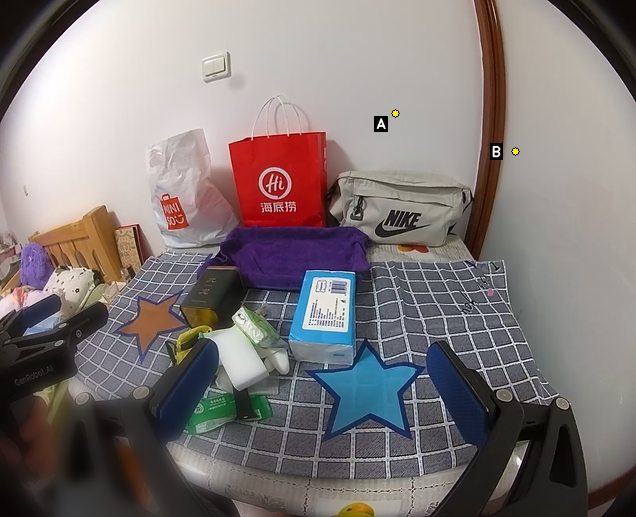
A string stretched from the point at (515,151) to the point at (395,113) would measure 35.6 cm.
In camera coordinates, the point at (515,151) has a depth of 44.4 cm.
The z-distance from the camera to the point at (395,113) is 55.3 cm.
